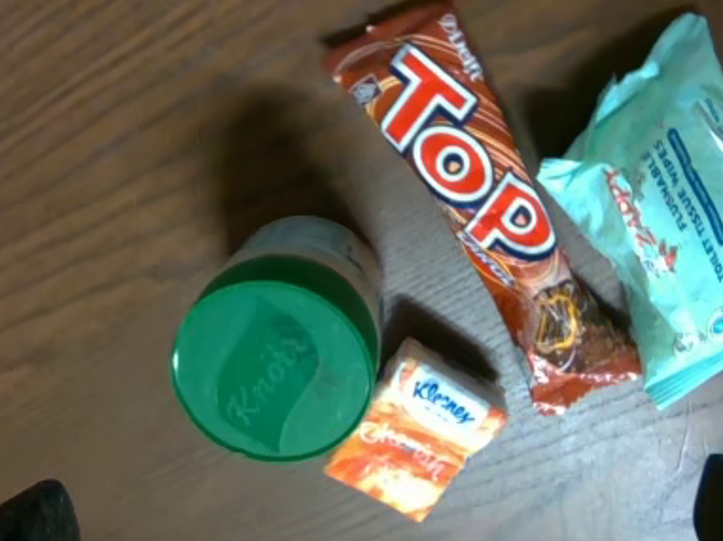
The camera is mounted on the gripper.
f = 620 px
Q1. If you average the pixel positions of the packet near [661, 190] and the orange wrapper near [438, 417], is the result to the right or left of the packet near [661, 190]?
A1. Left.

Q2. If the orange wrapper were exchanged with the packet near [661, 190], would the orange wrapper have to travel rightward in the camera's view?
A2. Yes.

Q3. Sorting the orange wrapper and the packet near [661, 190] by pixel row counted from the top, largest first, which ends up first in the list: the orange wrapper or the packet near [661, 190]?
A3. The orange wrapper.

